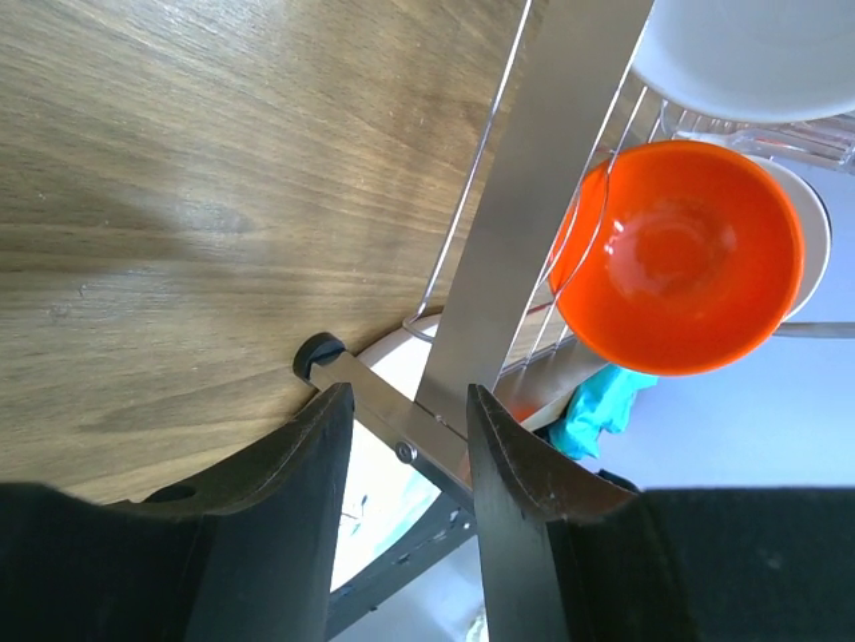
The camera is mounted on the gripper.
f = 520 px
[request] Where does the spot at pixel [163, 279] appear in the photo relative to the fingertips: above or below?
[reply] above
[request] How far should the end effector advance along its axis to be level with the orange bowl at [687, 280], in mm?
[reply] 104 millimetres
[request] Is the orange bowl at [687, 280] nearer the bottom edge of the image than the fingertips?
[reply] no
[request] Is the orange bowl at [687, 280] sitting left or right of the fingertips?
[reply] right
